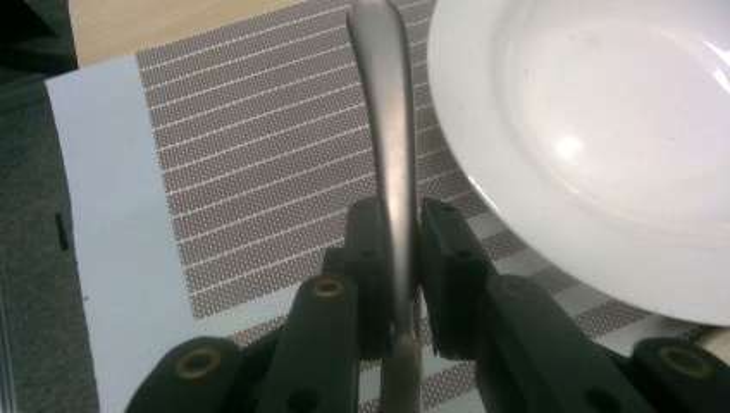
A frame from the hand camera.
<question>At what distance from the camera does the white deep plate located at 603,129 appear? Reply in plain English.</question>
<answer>The depth of the white deep plate located at 603,129 is 181 millimeters.</answer>
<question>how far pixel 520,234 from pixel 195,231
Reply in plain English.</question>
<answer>The Euclidean distance from pixel 520,234 to pixel 195,231 measures 145 millimeters.</answer>
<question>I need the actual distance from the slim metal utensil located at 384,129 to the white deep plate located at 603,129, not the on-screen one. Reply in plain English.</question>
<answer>Measured point to point, the slim metal utensil located at 384,129 and the white deep plate located at 603,129 are 139 millimeters apart.</answer>
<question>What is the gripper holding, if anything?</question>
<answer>It is holding a slim metal utensil.</answer>
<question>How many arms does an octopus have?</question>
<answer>eight arms</answer>
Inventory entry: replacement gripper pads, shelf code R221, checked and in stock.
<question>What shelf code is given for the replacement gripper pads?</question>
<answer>R221</answer>
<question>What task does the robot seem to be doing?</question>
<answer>setting or clearing a table</answer>
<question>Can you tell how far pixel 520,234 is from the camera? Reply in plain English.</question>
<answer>Pixel 520,234 is at a depth of 139 millimeters.</answer>
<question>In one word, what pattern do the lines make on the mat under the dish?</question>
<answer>stripes</answer>
